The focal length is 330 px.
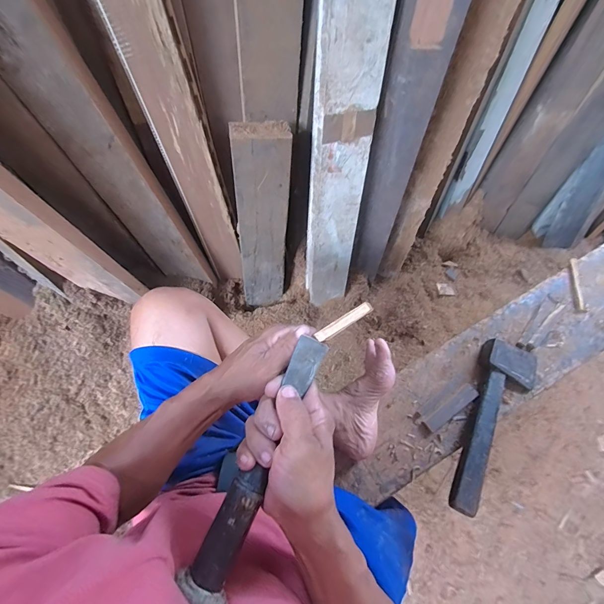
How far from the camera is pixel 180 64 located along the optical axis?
1.965 feet

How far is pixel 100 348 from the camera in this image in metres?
0.922

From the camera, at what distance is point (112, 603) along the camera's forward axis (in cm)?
21.0

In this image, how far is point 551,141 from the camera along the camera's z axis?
1025 millimetres

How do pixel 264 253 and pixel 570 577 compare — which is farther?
pixel 570 577

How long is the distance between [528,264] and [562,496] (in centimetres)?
84.6

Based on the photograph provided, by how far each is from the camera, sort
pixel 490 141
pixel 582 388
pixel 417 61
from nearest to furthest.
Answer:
pixel 417 61
pixel 490 141
pixel 582 388

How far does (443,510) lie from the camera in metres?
1.161

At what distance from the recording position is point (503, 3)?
0.641 meters

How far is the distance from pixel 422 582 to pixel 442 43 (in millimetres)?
1480

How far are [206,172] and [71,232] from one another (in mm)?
313

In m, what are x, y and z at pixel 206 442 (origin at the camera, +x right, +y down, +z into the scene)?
(-0.143, 0.210, 0.499)

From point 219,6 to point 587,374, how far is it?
1.603 metres

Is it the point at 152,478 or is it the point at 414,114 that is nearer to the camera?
the point at 152,478

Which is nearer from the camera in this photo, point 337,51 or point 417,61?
point 337,51

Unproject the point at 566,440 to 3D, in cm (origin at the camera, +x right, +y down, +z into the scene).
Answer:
(97.1, 50.9, 122.5)

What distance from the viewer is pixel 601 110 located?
93.0cm

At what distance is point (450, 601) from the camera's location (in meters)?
1.092

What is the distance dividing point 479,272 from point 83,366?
1.388m

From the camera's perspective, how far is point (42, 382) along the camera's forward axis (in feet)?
2.979

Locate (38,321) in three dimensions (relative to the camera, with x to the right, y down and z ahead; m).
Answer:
(-0.683, 0.051, 0.868)

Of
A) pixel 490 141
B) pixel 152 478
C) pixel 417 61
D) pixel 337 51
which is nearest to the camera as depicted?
pixel 152 478

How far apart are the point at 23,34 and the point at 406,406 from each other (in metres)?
0.898
